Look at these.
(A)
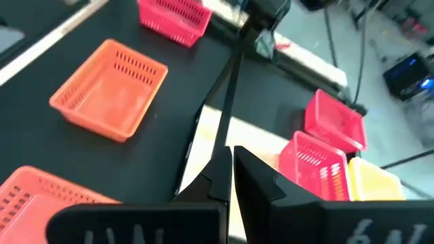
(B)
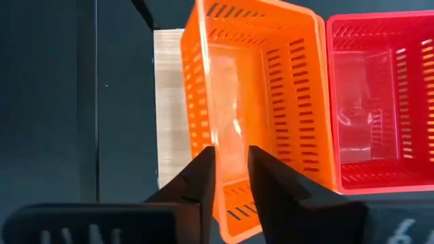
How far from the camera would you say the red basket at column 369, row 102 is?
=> Approximately 26.3 cm.
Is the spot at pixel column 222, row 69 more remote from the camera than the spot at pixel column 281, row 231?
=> Yes.
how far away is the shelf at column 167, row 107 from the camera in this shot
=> Approximately 25.5 cm.
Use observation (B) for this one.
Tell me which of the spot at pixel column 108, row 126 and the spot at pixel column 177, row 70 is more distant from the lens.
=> The spot at pixel column 108, row 126.
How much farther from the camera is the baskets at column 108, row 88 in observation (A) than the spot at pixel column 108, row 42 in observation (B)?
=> 9.4 cm.
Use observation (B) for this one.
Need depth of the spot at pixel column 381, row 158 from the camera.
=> Approximately 26.0 cm.
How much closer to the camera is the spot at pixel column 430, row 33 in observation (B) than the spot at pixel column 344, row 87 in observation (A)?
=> 51.7 cm.
